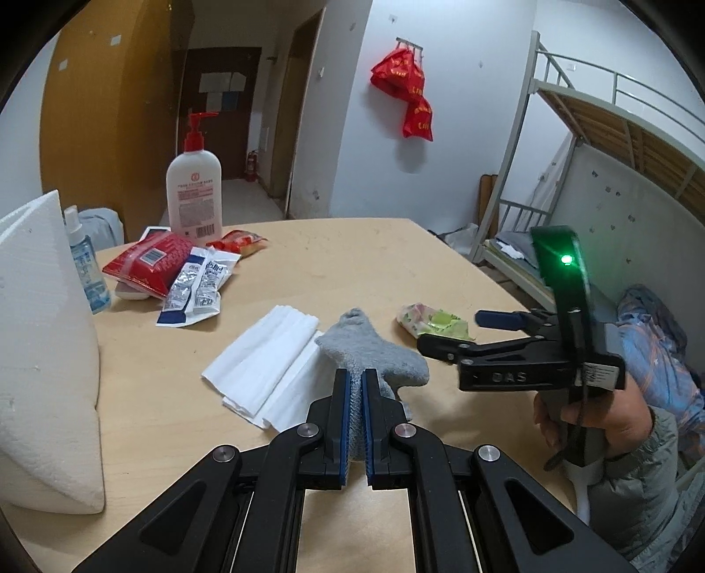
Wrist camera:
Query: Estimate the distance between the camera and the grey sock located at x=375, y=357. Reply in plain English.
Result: Looking through the camera, the grey sock located at x=375, y=357 is about 143 millimeters away.
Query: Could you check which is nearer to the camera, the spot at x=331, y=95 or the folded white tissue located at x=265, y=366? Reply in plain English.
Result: Of the two, the spot at x=331, y=95 and the folded white tissue located at x=265, y=366, the one nearest the camera is the folded white tissue located at x=265, y=366.
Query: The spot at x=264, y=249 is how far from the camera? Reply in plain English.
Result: The spot at x=264, y=249 is at a depth of 378 millimeters.
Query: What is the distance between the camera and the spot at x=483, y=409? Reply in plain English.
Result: Relative to the camera, the spot at x=483, y=409 sits at a depth of 223 millimeters.
